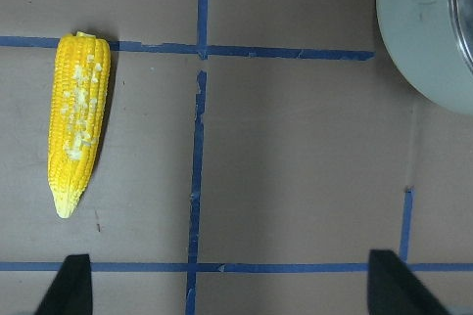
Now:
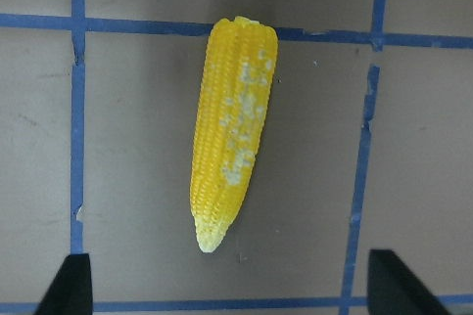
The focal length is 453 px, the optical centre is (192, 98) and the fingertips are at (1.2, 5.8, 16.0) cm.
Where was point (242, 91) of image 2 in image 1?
[76, 86]
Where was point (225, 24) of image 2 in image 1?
[66, 37]
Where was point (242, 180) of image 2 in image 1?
[82, 157]
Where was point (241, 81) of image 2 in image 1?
[74, 79]
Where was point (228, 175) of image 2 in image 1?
[69, 153]
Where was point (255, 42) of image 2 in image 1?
[84, 49]
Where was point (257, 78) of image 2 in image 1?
[87, 77]
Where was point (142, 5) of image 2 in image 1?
[12, 24]
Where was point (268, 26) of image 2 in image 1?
[100, 38]
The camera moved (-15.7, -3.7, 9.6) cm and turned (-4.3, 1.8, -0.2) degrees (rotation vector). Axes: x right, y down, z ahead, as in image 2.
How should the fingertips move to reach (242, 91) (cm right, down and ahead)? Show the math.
In image 1: (76, 86)
Lens distortion: small
With the camera's turn undone = (76, 86) rotated by (4.3, -1.8, 0.2) degrees = (60, 51)
Disparity in x = 60 - 242 = -182 px
Pixels from centre = 60 - 192 = -132 px
Depth = (focal length * move right - pixels from centre * move ahead) / disparity = (453 * (-15.7) - (-132) * 9.6) / (-182) = (-7112.1 - (-1267.2)) / (-182) = -5844.9 / (-182) = 32.1 cm
Right of the camera = (x - centre x) * depth / focal length = (242 - 192) * 32.1 / 453 = 3.5 cm
Down from the camera = (y - centre y) * depth / focal length = (91 - 98) * 32.1 / 453 = -0.5 cm
From the fingertips = (right, down, depth) - fingertips = (3.5, -0.5, 32.1) - (1.2, 5.8, 16.0) = (2.3, -6.3, 16.1) cm
Is that point where the fingertips would close? no
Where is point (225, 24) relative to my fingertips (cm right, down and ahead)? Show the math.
In image 1: (66, 37)
Lens distortion: small
With the camera's turn undone = (66, 37) rotated by (4.3, -1.8, 0.2) degrees = (49, 1)
Disparity in x = 49 - 225 = -176 px
Pixels from centre = 49 - 192 = -143 px
Depth = (focal length * move right - pixels from centre * move ahead) / disparity = (453 * (-15.7) - (-143) * 9.6) / (-176) = (-7112.1 - (-1372.8)) / (-176) = -5739.3 / (-176) = 32.6 cm
Right of the camera = (x - centre x) * depth / focal length = (225 - 192) * 32.6 / 453 = 2.4 cm
Down from the camera = (y - centre y) * depth / focal length = (24 - 98) * 32.6 / 453 = -5.3 cm
From the fingertips = (right, down, depth) - fingertips = (2.4, -5.3, 32.6) - (1.2, 5.8, 16.0) = (1.2, -11.1, 16.6) cm
Is that point where the fingertips would close? no
